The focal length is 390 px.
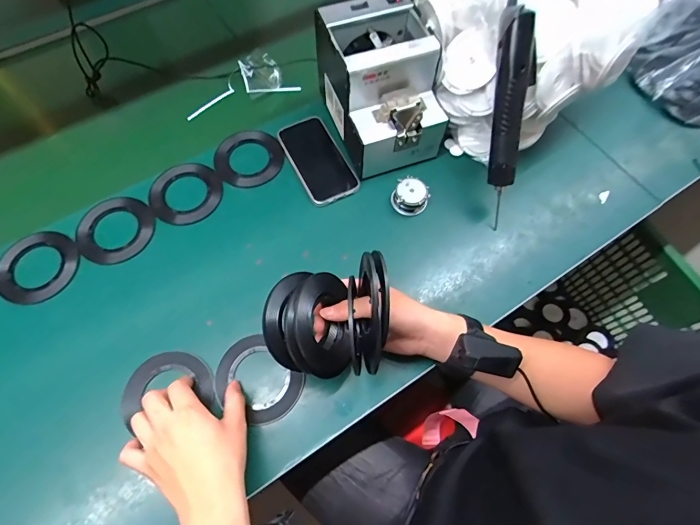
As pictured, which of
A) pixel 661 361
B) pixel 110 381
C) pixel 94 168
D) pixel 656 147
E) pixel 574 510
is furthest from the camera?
pixel 94 168

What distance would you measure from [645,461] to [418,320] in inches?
8.54

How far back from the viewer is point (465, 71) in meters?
0.504

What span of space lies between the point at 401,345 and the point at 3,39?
981 mm

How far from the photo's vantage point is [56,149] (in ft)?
2.233

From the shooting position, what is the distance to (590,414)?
41.8cm

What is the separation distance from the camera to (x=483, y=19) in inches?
17.56

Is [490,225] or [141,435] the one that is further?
[490,225]

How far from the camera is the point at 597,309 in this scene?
1.191 meters

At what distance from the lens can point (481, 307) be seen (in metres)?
0.491

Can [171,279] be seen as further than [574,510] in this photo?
Yes

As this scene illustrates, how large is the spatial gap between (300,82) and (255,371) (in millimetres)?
486

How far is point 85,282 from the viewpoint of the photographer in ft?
1.661

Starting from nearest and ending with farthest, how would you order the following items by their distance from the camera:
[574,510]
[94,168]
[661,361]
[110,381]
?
[574,510], [661,361], [110,381], [94,168]

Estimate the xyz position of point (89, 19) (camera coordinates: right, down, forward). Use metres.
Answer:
(-0.532, -0.497, 0.792)

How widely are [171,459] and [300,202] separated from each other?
0.334 m

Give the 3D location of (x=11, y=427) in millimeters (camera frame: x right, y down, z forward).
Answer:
(-382, 187, 438)

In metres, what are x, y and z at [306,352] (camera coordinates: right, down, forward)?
(-0.043, 0.087, 0.378)

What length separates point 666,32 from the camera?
62.3 cm

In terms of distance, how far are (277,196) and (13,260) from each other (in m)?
0.346

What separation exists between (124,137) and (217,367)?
0.523 metres

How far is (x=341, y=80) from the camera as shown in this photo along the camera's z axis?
49.3 centimetres

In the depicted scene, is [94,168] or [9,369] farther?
[94,168]
